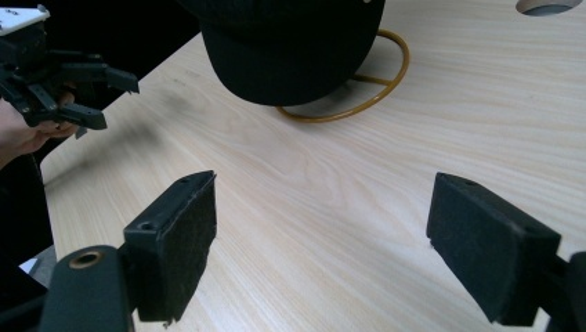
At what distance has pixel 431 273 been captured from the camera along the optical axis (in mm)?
184

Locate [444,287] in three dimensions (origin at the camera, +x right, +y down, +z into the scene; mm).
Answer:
(90, 72, 177)

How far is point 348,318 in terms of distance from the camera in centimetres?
18.7

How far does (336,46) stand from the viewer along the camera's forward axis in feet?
0.783

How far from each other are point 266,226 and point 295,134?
4.07 inches

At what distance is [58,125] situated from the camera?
39.0 cm

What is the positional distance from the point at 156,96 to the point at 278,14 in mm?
381

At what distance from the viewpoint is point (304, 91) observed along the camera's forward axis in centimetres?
25.6

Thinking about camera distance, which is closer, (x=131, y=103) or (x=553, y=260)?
(x=553, y=260)

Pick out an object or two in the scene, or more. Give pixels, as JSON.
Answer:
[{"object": "brass-coloured wire stand", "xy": [376, 86]}]

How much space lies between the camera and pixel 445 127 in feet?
0.800

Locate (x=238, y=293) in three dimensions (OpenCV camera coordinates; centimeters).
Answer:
(-4.1, 9.7, 22.7)

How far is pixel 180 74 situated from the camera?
0.529 meters

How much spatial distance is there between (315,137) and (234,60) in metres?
0.104

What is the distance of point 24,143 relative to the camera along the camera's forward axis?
15.01 inches

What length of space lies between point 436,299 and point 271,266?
0.114 meters

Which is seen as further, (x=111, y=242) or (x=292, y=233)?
(x=111, y=242)

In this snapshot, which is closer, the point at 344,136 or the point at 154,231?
the point at 154,231
